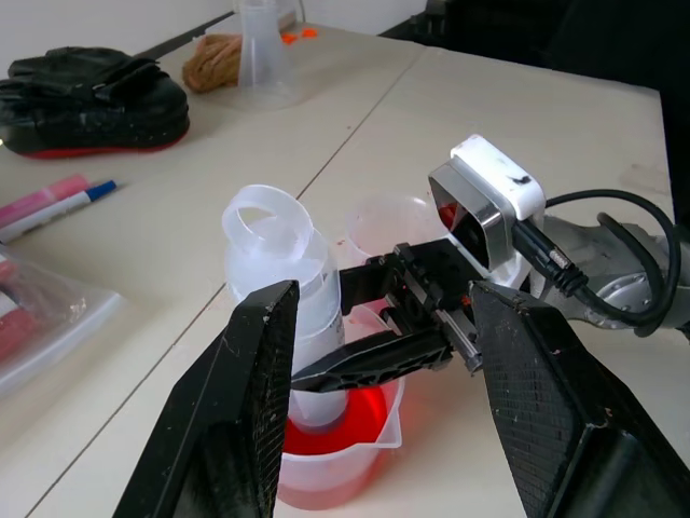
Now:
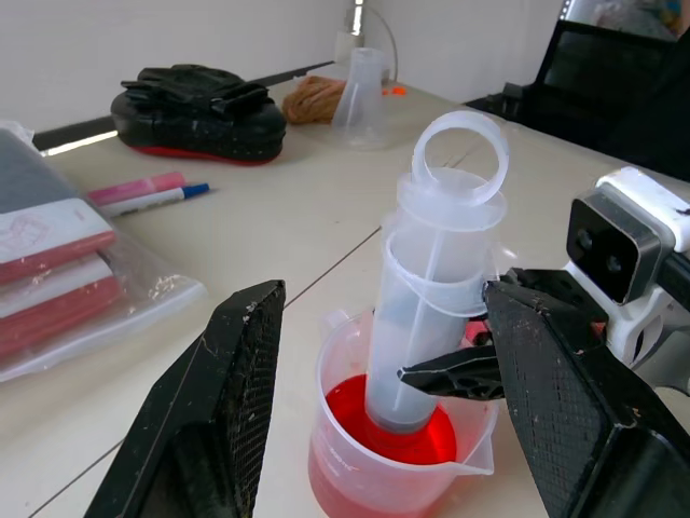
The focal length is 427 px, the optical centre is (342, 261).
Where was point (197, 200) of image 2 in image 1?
[106, 200]
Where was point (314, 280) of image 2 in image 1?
hidden
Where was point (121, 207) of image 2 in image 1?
[21, 226]
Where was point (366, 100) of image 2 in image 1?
[267, 55]
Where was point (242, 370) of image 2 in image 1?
on the gripper
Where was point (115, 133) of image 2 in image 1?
[1, 142]
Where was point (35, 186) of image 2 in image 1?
out of view
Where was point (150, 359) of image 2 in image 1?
[78, 385]
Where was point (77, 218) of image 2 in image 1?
out of view
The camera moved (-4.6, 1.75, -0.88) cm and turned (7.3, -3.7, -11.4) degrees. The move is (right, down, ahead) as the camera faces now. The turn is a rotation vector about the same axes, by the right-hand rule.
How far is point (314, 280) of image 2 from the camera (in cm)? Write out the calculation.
In image 1: hidden, so can't triangulate
Estimated depth ~ 40.7 cm
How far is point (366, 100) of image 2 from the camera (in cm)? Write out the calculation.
In image 1: (267, 55)
Lens distortion: small
Without the rotation = (267, 55) rotated by (-7.3, 3.7, 11.4) degrees = (333, 112)
Parallax in x = 333 - 366 = -33 px
Pixels from centre = 333 - 342 = -9 px
Depth = (focal length * move right - pixels from centre * move ahead) / parallax = (427 * (-4.6) - (-9) * (-0.88)) / (-33) = (-1964.2 - 7.92) / (-33) = -1972.12 / (-33) = 59.8 cm
